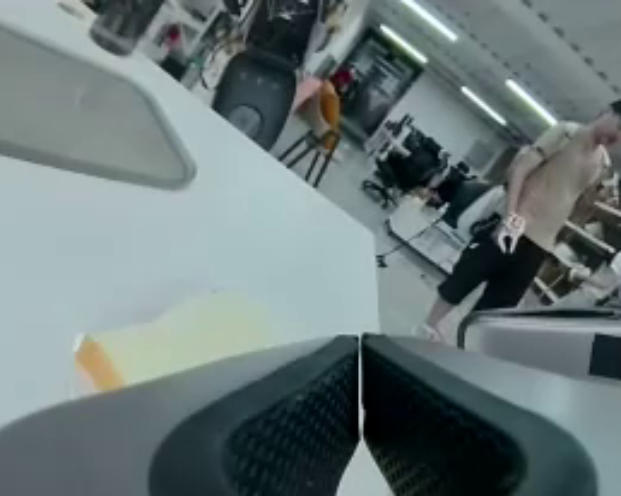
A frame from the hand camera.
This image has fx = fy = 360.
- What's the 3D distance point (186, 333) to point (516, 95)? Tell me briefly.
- Roughly 4.80 m.
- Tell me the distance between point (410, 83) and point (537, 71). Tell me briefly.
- About 1.63 m apart.
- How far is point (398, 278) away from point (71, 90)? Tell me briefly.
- approx 2.83 m
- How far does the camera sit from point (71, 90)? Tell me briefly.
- Its depth is about 0.35 m.
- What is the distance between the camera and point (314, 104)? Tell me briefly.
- Close to 2.64 m.
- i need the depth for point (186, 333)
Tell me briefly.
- It's 0.21 m away.
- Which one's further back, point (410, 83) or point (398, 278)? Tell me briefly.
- Point (410, 83) is further away.
